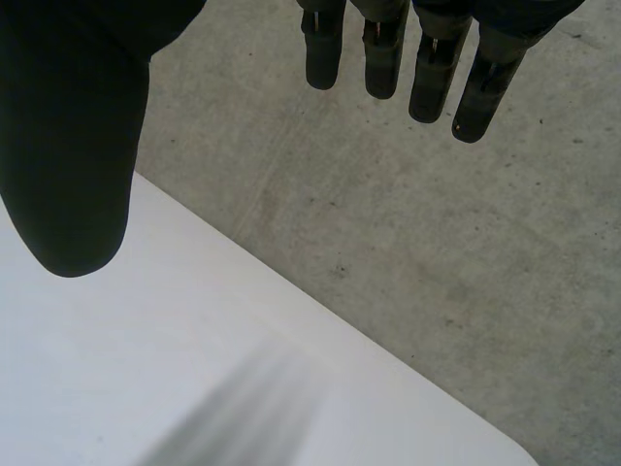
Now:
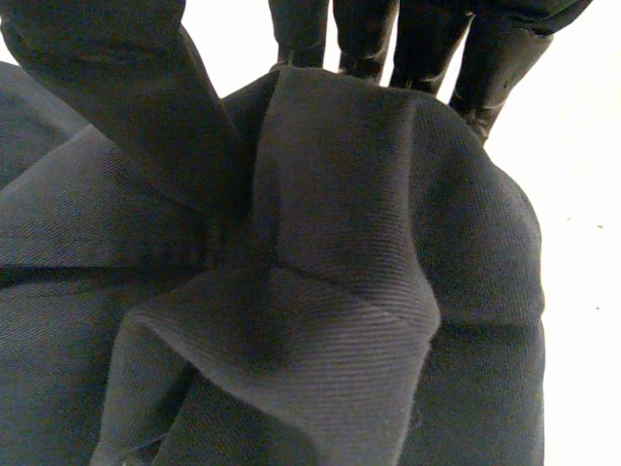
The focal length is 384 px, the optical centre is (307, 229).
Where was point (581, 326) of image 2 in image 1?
[335, 285]
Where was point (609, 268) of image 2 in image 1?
[344, 235]
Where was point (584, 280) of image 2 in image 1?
[330, 248]
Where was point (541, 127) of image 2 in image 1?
[279, 126]
